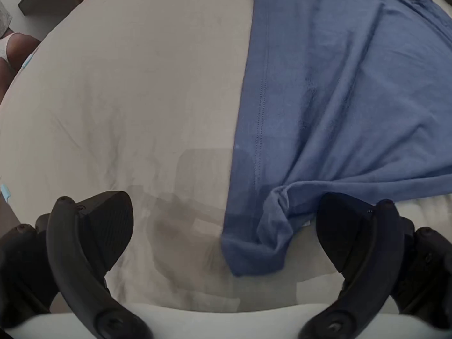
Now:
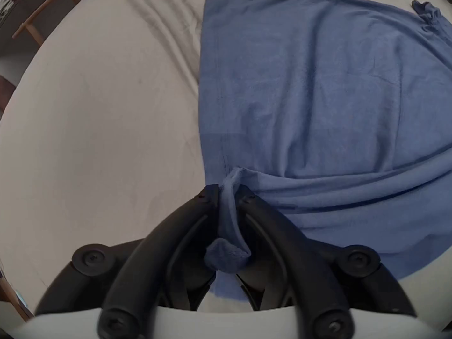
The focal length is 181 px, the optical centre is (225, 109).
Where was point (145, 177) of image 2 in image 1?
[230, 13]
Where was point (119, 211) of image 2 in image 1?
[206, 27]
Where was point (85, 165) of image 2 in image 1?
[172, 16]
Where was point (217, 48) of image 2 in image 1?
out of view
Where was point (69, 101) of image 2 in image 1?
out of view
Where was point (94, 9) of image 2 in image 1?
out of view
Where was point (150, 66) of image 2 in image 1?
out of view
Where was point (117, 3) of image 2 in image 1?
out of view
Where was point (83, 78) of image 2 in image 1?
out of view
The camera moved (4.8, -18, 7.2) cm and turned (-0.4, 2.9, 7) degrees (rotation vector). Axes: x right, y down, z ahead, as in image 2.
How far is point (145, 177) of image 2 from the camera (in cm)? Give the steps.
Match in image 1: (230, 13)
Lens distortion: too large to triangulate
Estimated depth ~ 13.6 cm
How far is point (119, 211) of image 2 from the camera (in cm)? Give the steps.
Match in image 1: (206, 27)
Lens distortion: too large to triangulate
Estimated depth ~ 12.2 cm
